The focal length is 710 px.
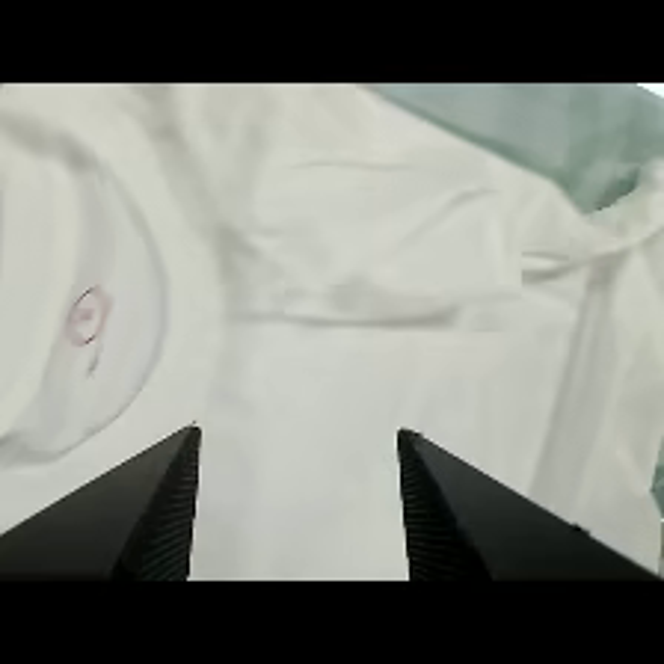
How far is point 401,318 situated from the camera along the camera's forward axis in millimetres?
419

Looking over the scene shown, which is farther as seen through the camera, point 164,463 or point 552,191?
point 552,191

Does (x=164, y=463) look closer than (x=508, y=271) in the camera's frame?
Yes

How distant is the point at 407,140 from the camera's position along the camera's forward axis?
1.274 ft

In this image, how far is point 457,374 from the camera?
46.2cm

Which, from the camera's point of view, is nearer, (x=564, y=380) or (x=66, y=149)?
(x=66, y=149)

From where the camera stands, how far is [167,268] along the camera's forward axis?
31.6cm

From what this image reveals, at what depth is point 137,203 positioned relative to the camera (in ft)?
0.99

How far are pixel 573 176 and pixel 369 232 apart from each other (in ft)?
0.62

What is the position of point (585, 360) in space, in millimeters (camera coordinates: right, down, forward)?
(215, 13, 555)

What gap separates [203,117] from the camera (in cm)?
31.1

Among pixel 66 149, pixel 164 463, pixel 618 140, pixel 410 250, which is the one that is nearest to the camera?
pixel 164 463

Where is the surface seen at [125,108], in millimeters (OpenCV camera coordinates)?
(-74, -96, 289)

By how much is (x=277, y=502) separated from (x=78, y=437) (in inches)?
4.87

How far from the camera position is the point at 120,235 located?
29.9cm

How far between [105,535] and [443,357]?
1.273 ft

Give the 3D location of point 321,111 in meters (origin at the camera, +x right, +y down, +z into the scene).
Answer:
(0.006, -0.114, 0.349)

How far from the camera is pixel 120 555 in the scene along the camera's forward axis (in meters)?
0.07

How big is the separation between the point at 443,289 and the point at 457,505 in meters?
0.35

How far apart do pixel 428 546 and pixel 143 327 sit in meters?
0.24

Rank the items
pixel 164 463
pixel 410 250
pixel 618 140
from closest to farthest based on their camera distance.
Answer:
1. pixel 164 463
2. pixel 410 250
3. pixel 618 140

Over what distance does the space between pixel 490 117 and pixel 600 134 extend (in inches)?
4.79

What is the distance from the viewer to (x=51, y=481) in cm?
30.5
